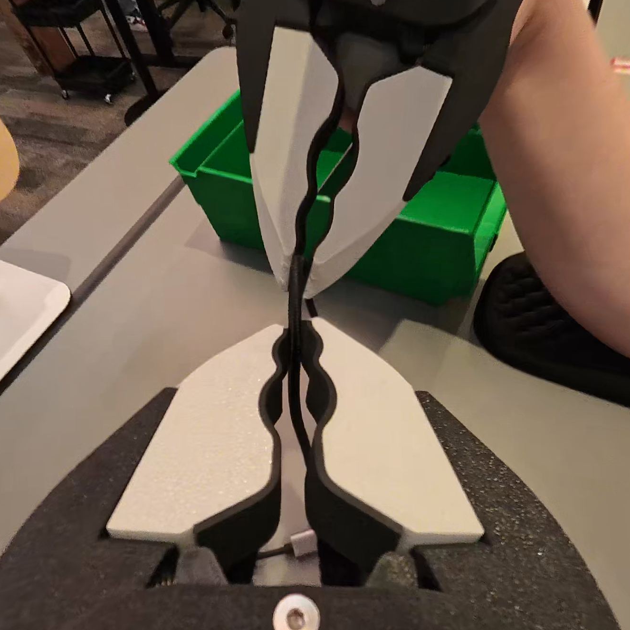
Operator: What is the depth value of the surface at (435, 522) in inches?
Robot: 2.5
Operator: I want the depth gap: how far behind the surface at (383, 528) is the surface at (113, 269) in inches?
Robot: 15.0
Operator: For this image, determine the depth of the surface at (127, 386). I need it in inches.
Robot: 13.7
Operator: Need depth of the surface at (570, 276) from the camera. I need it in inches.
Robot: 10.7
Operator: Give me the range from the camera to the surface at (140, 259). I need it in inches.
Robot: 17.6
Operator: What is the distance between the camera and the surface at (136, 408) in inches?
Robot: 13.2
